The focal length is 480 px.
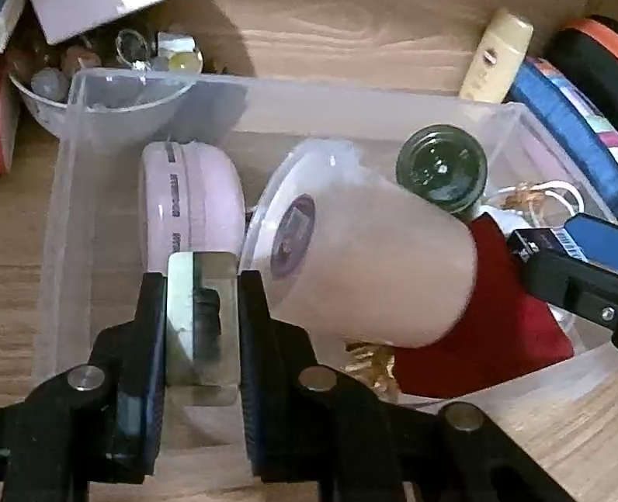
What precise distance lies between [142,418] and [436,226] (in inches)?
4.55

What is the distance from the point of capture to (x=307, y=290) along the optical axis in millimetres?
140

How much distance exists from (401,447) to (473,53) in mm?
410

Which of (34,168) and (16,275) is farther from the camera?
(34,168)

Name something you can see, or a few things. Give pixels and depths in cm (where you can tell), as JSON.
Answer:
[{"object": "small clear block", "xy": [201, 323]}, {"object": "clear plastic bin", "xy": [64, 161]}, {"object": "round pink case", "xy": [189, 192], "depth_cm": 16.8}, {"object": "pale pink-lidded cup", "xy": [368, 263], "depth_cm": 13.9}]

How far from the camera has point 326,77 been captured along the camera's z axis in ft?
1.191

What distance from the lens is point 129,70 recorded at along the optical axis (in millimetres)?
185

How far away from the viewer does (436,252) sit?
0.504 feet

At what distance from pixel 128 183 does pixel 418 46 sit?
27.2 cm

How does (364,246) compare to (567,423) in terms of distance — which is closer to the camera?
(364,246)

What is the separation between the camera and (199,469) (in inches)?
4.05

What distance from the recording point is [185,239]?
168 millimetres

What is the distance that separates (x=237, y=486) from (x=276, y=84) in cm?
17.2

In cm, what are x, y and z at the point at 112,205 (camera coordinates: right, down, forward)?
(-10.0, -2.2, 22.9)

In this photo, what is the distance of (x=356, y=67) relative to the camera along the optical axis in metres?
0.366

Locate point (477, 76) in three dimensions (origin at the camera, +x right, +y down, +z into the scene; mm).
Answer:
(155, -146, 387)

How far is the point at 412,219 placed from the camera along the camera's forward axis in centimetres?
15.1
